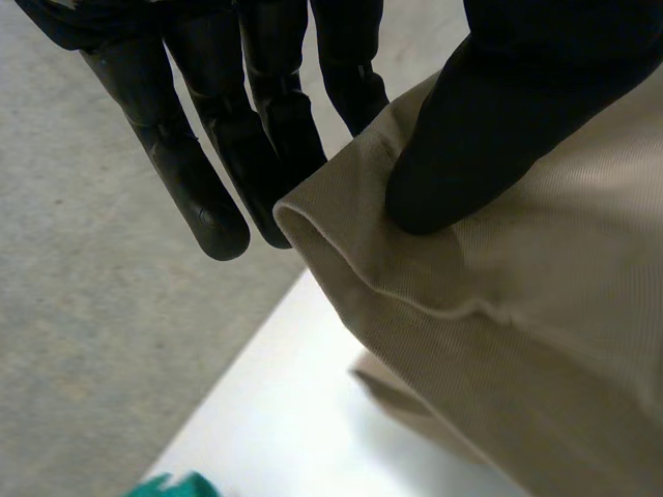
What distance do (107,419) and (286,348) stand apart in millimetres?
274

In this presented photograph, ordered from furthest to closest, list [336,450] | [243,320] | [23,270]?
[243,320] > [23,270] > [336,450]

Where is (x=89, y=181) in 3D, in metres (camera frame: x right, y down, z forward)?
(-0.320, -0.093, 0.531)

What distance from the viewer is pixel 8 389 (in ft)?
1.630

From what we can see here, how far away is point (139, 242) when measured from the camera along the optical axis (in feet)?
1.822

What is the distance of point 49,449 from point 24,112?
1.404 feet

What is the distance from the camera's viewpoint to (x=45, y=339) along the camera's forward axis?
51.1 centimetres

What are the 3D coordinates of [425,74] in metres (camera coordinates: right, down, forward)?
(0.171, -0.329, 0.748)

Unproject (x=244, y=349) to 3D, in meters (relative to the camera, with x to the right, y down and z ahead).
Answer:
(-0.131, 0.147, 0.611)

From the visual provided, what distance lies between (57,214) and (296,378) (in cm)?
37.6

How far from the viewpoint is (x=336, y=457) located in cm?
29.0

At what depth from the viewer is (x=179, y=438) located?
1.824 feet

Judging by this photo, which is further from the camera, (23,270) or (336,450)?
(23,270)

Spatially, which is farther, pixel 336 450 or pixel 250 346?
pixel 250 346

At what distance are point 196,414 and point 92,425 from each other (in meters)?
0.131

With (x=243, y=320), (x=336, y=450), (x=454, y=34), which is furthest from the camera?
(x=454, y=34)

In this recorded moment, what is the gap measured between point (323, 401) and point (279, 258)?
12.55 inches

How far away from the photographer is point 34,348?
1.663 ft

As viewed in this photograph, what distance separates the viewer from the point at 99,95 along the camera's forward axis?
53.5 centimetres

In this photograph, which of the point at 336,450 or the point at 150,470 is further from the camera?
the point at 150,470

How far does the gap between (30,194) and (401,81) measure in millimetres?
597

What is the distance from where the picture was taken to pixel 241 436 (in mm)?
420

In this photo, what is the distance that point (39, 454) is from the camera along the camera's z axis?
51.0cm
